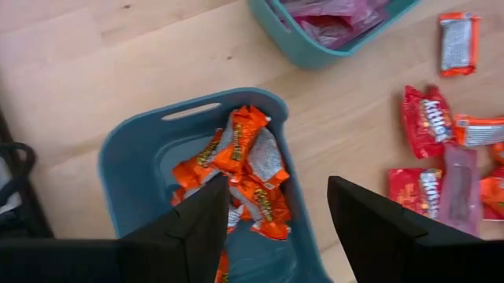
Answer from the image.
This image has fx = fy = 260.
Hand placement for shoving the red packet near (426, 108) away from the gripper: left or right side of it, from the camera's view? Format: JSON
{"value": "left"}
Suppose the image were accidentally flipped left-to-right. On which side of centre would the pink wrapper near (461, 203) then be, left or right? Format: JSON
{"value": "left"}
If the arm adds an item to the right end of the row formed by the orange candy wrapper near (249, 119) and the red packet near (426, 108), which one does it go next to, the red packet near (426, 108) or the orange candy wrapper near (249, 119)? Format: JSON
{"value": "the red packet"}
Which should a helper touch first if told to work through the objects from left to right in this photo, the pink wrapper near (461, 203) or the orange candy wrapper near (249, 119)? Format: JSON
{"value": "the orange candy wrapper"}
